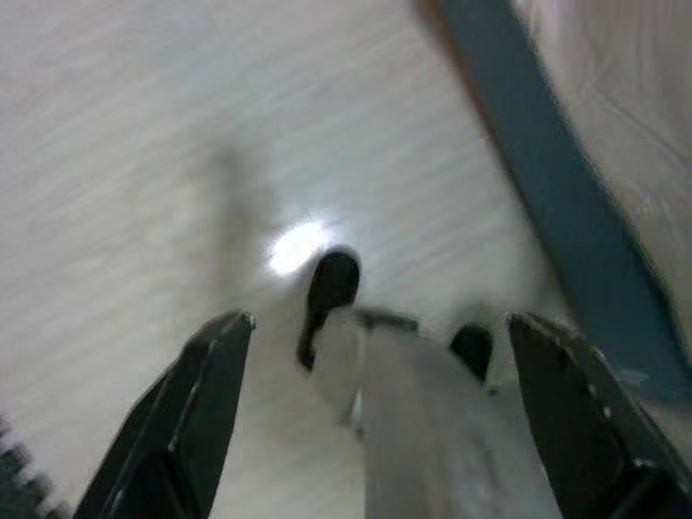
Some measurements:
What's the camera depth reading for the spot at pixel (317, 105)? Reply in plain English.
685 mm, roughly.
Looking at this photo, what's the depth of the spot at pixel (82, 141)? Reply in plain English.
That's 670 mm.
i need the depth for the spot at pixel (233, 325)
Reply in plain English.
That's 101 mm.
The spot at pixel (67, 362) — depth? Reply in plain English.
683 mm from the camera.
If you stretched a string from the spot at pixel (82, 141) straight to the spot at pixel (294, 110), how long would it be? Reply in plain English.
I'd say 329 mm.
